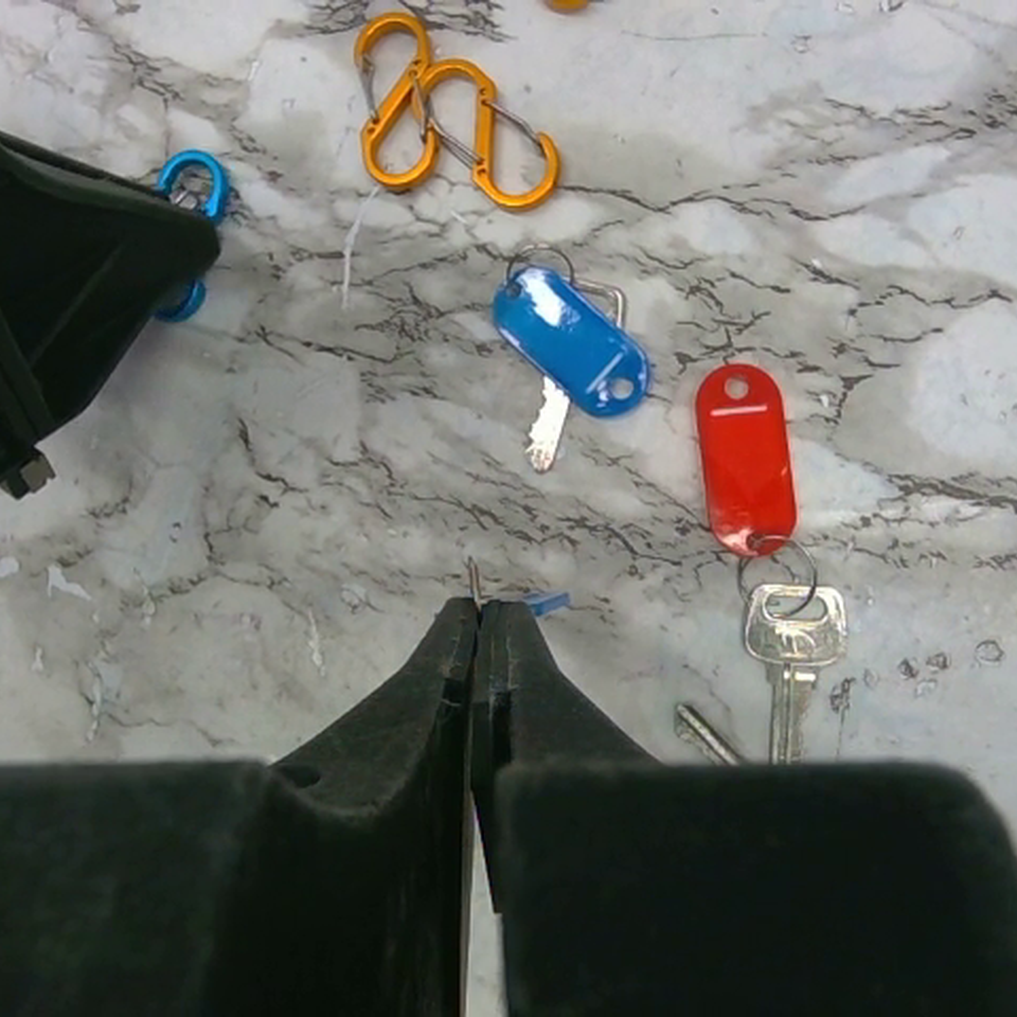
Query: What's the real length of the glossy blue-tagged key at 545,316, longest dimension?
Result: 4.8 cm.
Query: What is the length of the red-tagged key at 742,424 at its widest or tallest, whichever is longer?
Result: 4.8 cm.
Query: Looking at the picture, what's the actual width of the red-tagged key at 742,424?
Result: 2.1 cm.
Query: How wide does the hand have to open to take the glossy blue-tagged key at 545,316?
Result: 2.1 cm.
